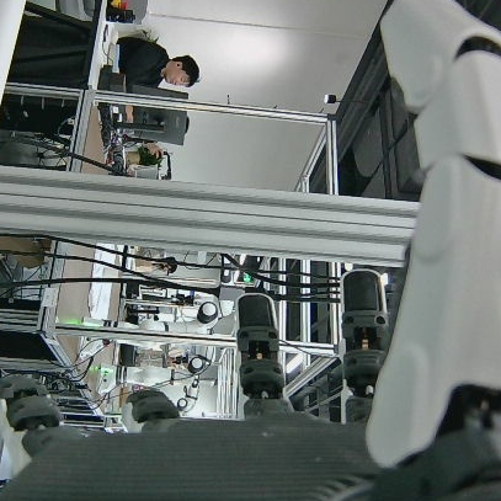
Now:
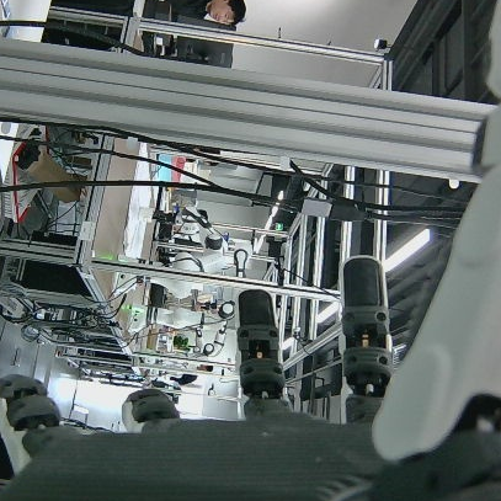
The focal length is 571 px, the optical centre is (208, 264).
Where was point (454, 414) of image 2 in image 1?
on the gripper
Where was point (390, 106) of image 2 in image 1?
[291, 204]
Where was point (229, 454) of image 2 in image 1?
on the gripper
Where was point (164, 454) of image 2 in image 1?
on the gripper
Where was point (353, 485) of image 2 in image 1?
on the gripper
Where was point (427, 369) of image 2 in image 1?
on the gripper
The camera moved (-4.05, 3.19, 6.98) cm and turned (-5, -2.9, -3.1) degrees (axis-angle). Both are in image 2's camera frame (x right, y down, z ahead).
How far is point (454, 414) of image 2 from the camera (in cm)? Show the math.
Same point in image 1: it moves with the camera, so can't triangulate
Depth by eye ≈ 8.3 cm
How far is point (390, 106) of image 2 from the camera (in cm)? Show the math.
Same point in image 1: (291, 204)
Lens distortion: small
With the camera's turn undone = (291, 204) rotated by (5, 2.9, 3.1) degrees = (327, 158)
Disparity in x = 327 - 390 = -63 px
Pixels from centre = 327 - 208 = 119 px
Depth = (focal length × move right - pixels from centre × move ahead) / disparity = (571 × (-4.05) - 119 × 6.98) / (-63) = (-2312.55 - 830.62) / (-63) = -3143.17 / (-63) = 49.9 cm
